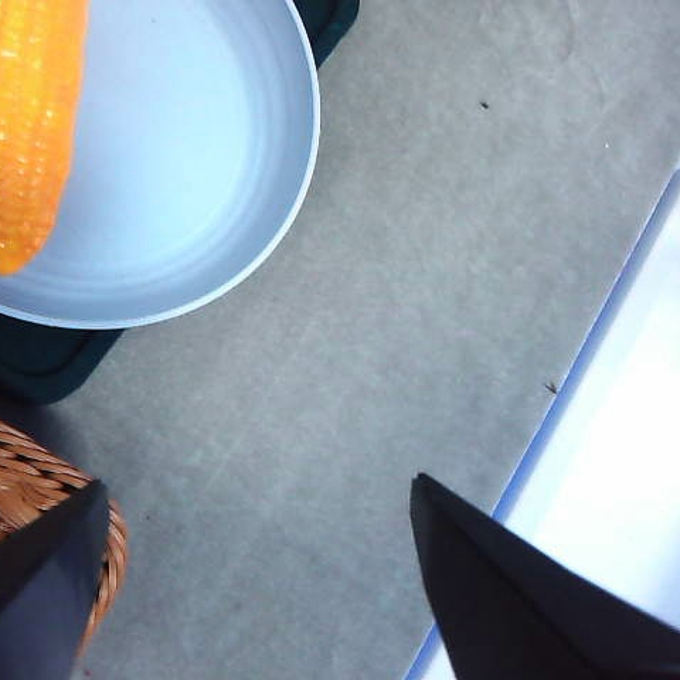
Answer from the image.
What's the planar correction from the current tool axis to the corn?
That's 9.7 cm left and 7.4 cm up.
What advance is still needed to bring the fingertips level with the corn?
About 16.7 cm.
